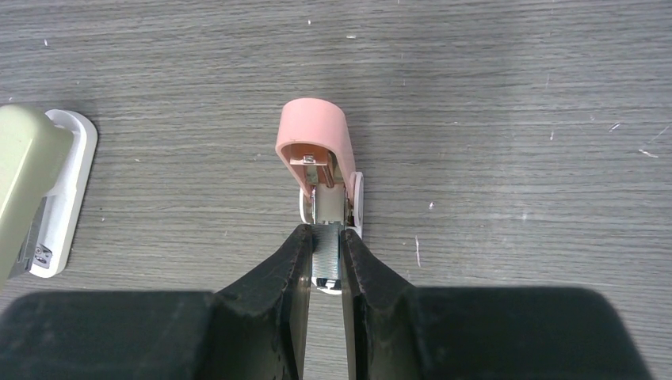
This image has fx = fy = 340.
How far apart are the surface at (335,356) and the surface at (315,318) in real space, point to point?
25 mm
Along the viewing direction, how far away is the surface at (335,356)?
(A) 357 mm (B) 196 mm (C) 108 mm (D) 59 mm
B
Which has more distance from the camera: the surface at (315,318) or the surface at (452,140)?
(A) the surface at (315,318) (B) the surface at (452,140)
A
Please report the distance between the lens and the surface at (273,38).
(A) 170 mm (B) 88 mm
A
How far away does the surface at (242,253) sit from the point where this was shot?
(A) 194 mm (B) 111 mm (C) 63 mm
A
